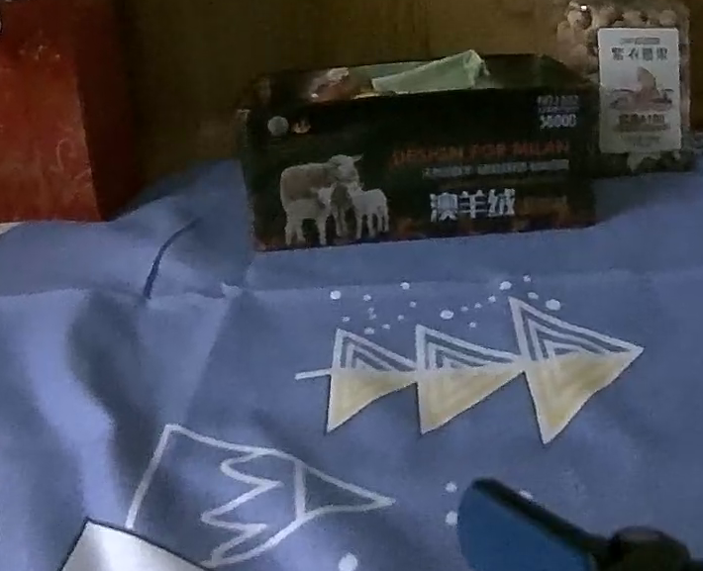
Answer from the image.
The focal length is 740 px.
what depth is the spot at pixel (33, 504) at 23.5 centimetres.
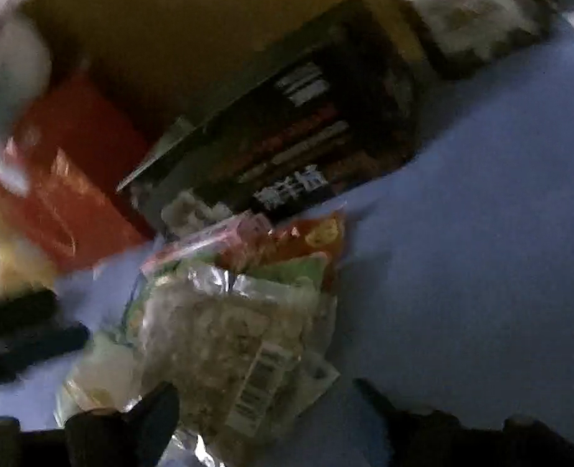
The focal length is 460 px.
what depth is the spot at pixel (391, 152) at 24.5 centimetres.
